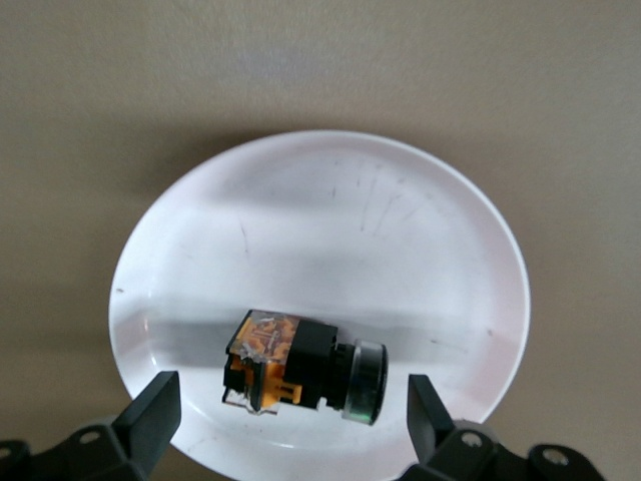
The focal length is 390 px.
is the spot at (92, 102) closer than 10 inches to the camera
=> yes
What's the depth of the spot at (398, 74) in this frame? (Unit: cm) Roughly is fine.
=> 15
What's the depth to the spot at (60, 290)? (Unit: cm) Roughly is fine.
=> 18
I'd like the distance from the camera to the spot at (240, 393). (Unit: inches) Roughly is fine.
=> 6
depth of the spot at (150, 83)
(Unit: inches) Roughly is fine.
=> 6
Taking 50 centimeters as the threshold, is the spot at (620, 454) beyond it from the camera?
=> no
